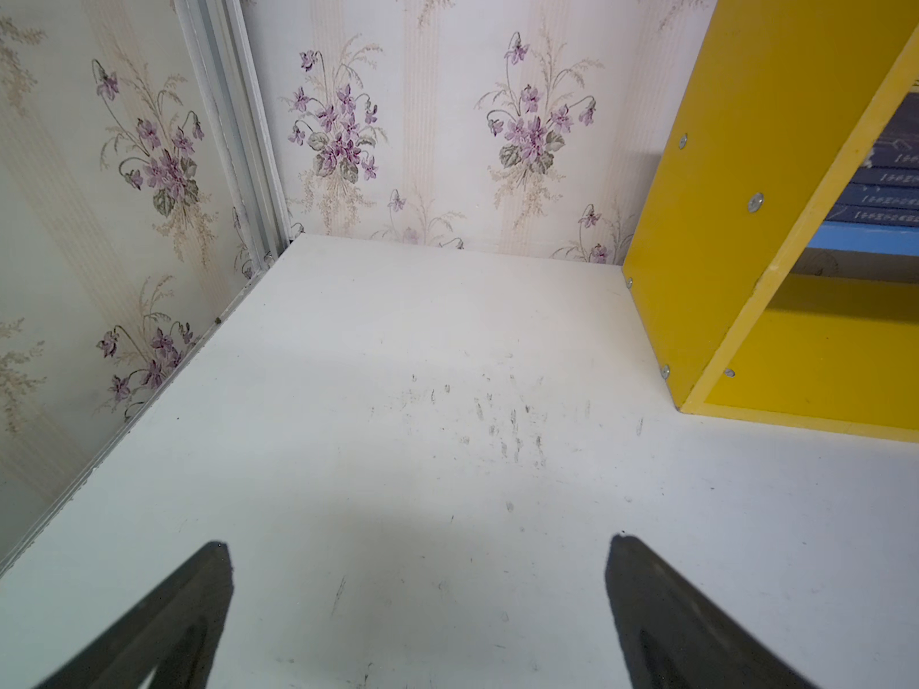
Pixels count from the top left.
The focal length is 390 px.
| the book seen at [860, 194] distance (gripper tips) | 26 cm |
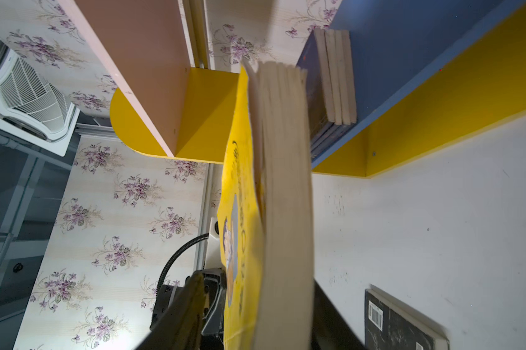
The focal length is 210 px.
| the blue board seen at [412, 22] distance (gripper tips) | 23 cm |
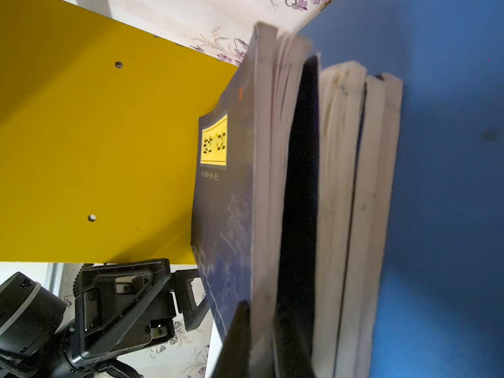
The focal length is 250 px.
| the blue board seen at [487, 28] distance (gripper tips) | 12 cm |
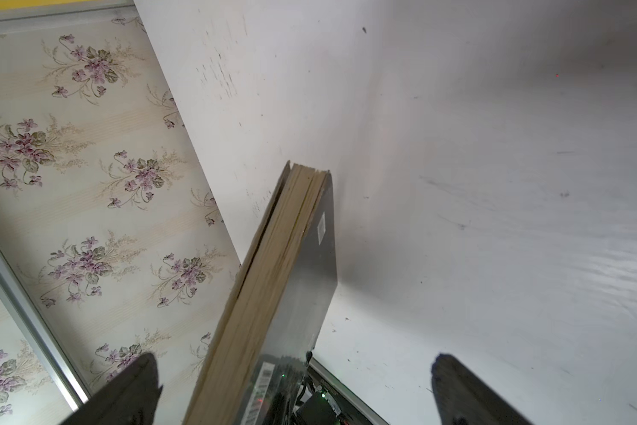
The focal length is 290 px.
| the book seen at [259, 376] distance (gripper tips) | 4 cm |
